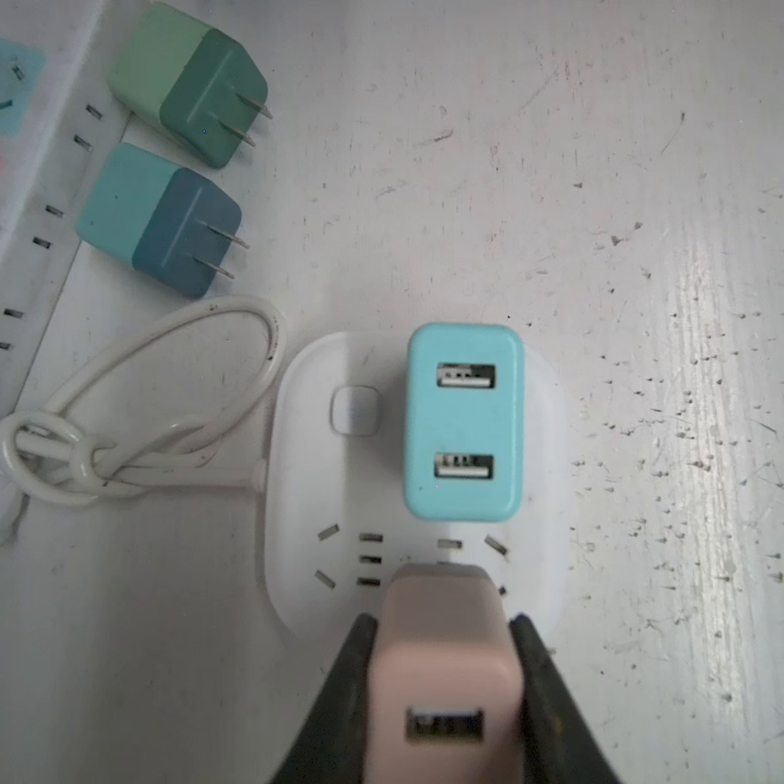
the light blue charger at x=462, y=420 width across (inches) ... 1
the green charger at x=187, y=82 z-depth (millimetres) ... 168
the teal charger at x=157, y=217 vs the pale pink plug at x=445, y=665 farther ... teal charger
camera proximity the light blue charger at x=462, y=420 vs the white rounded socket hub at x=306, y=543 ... light blue charger
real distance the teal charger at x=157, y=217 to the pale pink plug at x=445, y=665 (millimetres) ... 173
